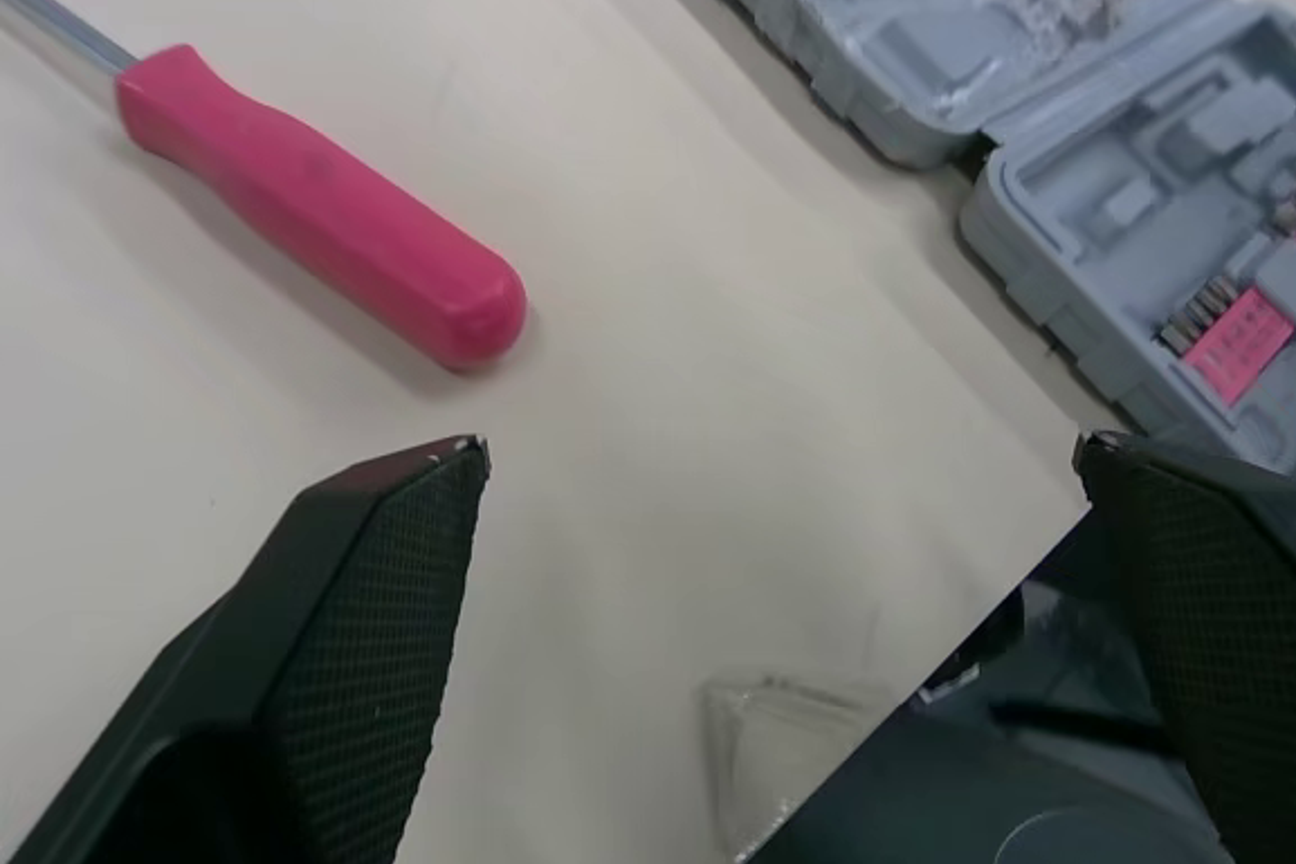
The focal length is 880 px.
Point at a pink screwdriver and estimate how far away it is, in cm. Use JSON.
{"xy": [315, 205], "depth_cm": 15.8}
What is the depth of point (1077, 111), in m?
0.25
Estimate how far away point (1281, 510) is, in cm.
6.9
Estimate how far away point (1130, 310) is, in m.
0.23
